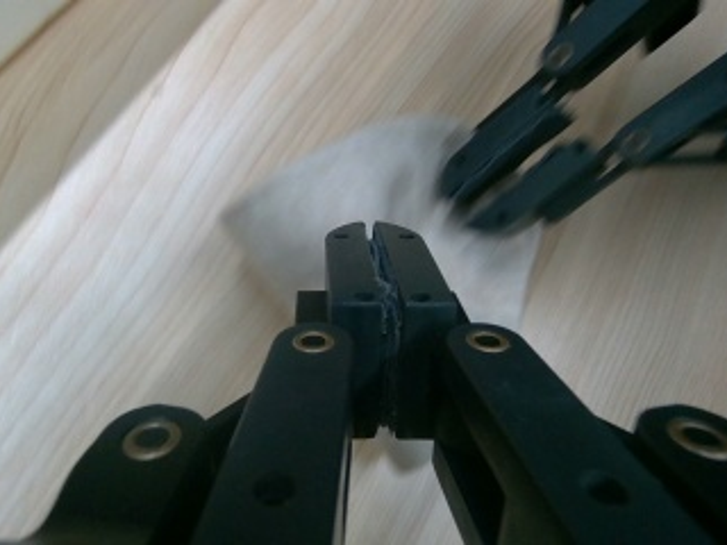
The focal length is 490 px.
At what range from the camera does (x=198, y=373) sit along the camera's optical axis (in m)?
0.146

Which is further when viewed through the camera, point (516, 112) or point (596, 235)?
point (596, 235)

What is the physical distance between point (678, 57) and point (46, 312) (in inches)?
10.87

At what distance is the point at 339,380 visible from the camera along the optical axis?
0.218 feet

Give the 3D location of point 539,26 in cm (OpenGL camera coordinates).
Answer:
(7.7, 10.8, -21.9)

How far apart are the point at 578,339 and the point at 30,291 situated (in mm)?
180

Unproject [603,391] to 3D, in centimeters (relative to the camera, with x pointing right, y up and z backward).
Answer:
(8.2, -4.1, -17.3)

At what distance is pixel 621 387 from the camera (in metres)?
0.175

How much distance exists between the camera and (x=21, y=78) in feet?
0.527

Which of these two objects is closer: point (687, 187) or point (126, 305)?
point (126, 305)

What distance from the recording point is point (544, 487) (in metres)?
0.050

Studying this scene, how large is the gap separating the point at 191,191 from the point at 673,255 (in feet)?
0.597

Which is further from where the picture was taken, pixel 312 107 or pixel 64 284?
pixel 312 107

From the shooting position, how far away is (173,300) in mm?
150

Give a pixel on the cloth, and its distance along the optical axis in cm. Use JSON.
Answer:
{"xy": [364, 194], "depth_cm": 13.9}

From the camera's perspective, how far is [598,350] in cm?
17.8

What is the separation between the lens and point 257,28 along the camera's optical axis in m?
0.188

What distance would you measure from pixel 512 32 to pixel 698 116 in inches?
4.67
